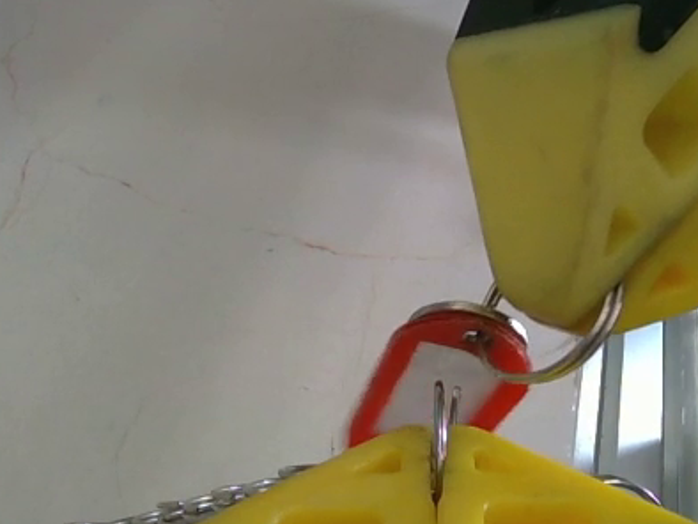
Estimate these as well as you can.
What depth would a depth sensor at the camera report for the spot at (73, 87)?
[a] 134 mm [b] 290 mm [c] 62 mm

b

depth check: the spot at (436, 142) vs the spot at (417, 351), which is farther
[a] the spot at (436, 142) [b] the spot at (417, 351)

a

If you stretched a string from the spot at (590, 457) straight to the spot at (514, 372), how long would it be?
[a] 90 mm [b] 184 mm [c] 380 mm [d] 43 mm

b

From where this photo was taken, how far away is the spot at (514, 372)?
[a] 99 mm [b] 215 mm [c] 21 mm [d] 46 mm

a

The spot at (195, 321) is how far from the camera?
[a] 127 mm [b] 248 mm [c] 65 mm

b

